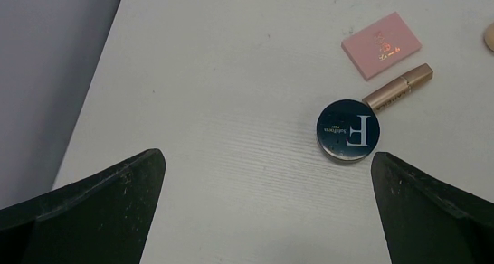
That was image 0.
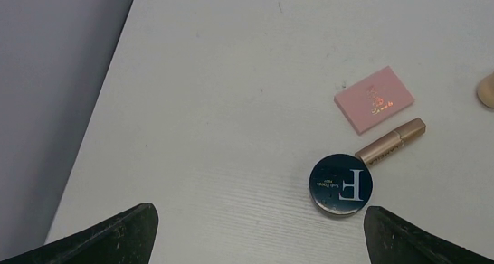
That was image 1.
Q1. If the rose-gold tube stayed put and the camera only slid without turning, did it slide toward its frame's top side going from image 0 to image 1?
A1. yes

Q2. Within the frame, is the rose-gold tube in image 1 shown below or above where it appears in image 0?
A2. below

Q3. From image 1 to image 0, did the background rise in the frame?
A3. yes

